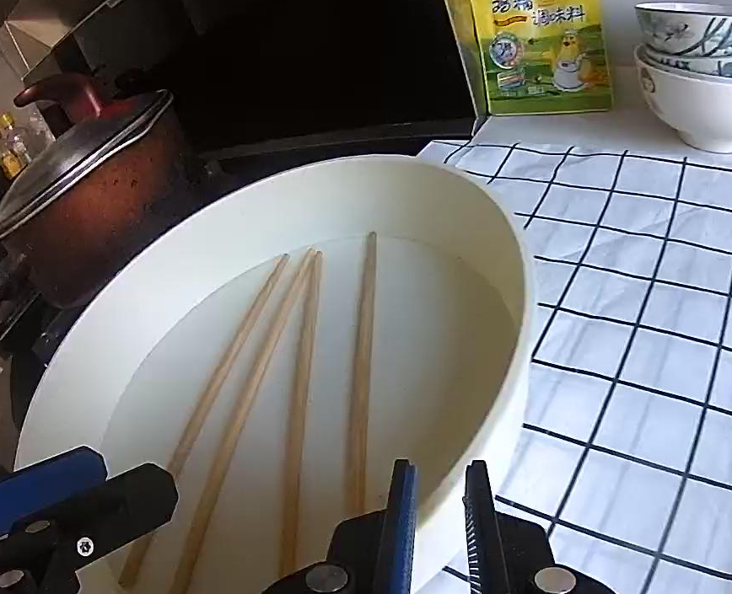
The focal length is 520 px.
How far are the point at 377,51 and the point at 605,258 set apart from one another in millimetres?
316

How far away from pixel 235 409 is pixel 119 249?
6.44 inches

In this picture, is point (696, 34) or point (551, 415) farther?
point (696, 34)

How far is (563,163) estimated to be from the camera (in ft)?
1.207

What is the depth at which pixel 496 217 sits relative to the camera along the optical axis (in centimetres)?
23.3

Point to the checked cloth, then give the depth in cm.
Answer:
(689, 309), 24.1 cm

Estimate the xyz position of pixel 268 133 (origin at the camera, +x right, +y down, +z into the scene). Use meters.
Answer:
(-0.126, -0.207, 0.628)

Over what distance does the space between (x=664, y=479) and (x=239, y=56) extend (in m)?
0.594

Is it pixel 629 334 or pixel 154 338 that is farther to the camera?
pixel 154 338

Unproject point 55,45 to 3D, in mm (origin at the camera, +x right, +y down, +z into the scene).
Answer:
(-550, -449, 707)

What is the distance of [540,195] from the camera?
0.356m

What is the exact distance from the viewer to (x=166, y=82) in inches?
25.56

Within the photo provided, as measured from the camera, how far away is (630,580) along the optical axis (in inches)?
6.24

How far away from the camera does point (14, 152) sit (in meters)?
0.951

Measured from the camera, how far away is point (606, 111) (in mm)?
438

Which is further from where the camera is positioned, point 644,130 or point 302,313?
point 644,130

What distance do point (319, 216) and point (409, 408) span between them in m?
0.165

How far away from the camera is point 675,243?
0.279 metres
